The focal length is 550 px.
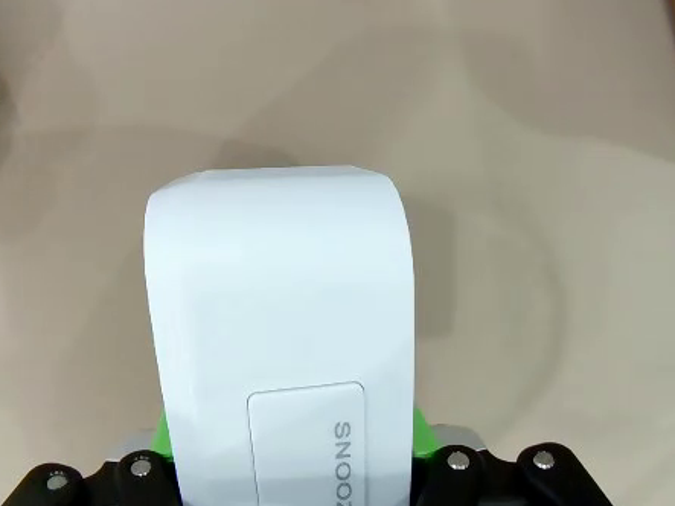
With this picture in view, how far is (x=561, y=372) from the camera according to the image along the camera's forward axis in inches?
7.57

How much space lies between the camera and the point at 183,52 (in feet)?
0.49

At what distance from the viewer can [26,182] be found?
150 millimetres

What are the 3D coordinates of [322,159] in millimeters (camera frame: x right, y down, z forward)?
(-4, -28, 163)

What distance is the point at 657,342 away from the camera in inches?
7.77

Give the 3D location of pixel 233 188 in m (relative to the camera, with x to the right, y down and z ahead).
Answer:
(-0.018, -0.012, 0.097)

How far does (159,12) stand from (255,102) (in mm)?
40

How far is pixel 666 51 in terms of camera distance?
0.569 feet

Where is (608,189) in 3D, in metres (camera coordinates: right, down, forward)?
(0.097, -0.022, 0.180)

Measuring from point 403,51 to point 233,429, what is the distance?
4.71 inches

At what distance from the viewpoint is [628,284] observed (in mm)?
190

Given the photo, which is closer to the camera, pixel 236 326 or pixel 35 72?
pixel 236 326

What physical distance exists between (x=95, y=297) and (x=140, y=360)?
0.081 ft

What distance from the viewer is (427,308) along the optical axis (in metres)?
0.18

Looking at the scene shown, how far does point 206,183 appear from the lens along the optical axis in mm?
98

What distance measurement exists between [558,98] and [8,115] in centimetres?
17.7

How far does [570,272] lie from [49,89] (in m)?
0.18

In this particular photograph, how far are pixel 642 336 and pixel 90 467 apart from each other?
213 millimetres

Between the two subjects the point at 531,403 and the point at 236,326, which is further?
the point at 531,403

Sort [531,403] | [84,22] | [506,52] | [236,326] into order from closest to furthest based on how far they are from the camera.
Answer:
[236,326]
[84,22]
[506,52]
[531,403]

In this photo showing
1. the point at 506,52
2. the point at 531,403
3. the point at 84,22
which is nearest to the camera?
the point at 84,22

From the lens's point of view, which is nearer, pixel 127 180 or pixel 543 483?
pixel 543 483

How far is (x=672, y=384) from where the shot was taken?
20.4 cm
